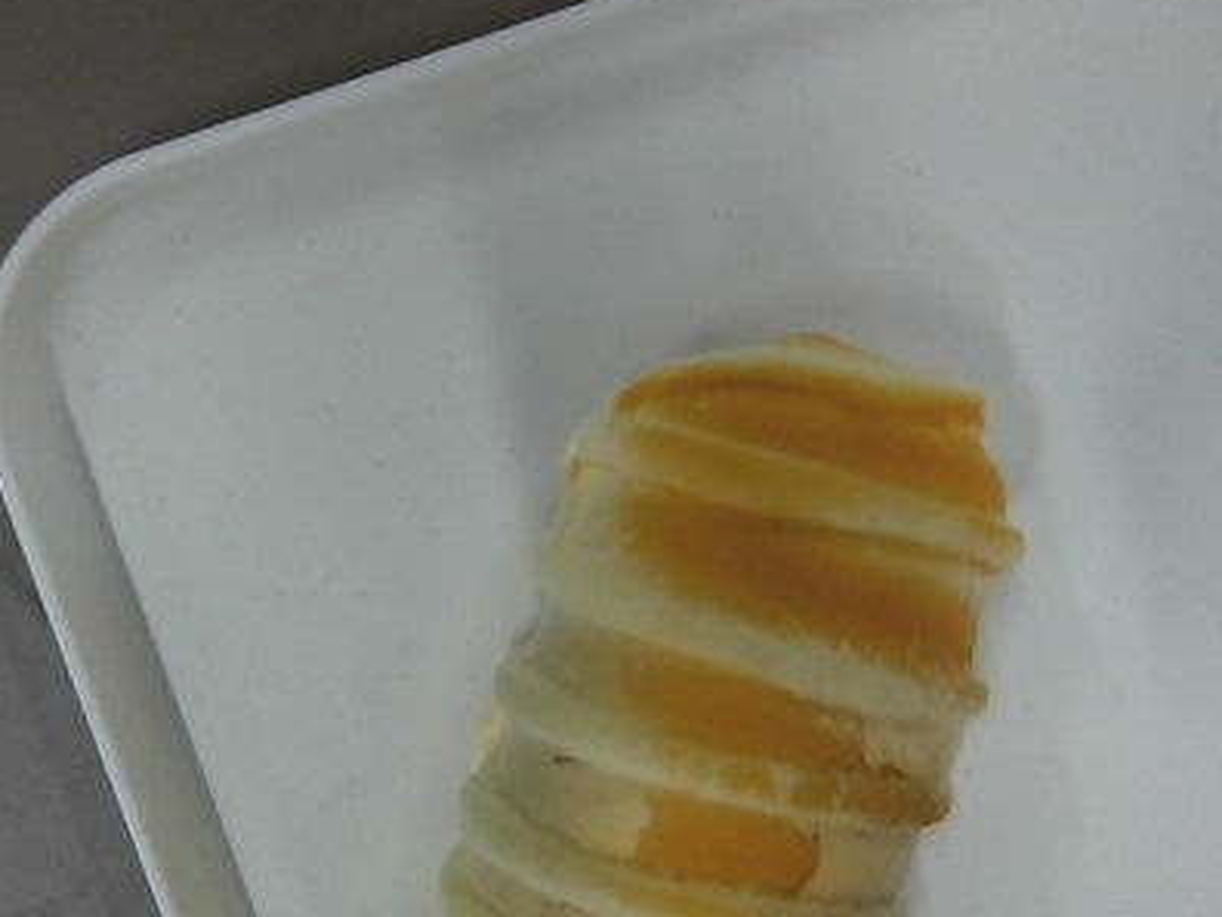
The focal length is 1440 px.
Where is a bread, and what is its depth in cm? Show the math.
Pixel: (742, 690)
Edge pixels: (485, 747), (903, 879)
Size in pixels = √((903 - 485)² + (879 - 747)²) = 438 px
Real size ≈ 6.1 cm
Distance = focal length · real size / size in pixels = 1440 · 6.1 / 438 = 20.1 cm
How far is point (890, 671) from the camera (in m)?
0.192
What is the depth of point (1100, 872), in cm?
23.1
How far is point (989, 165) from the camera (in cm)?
21.6
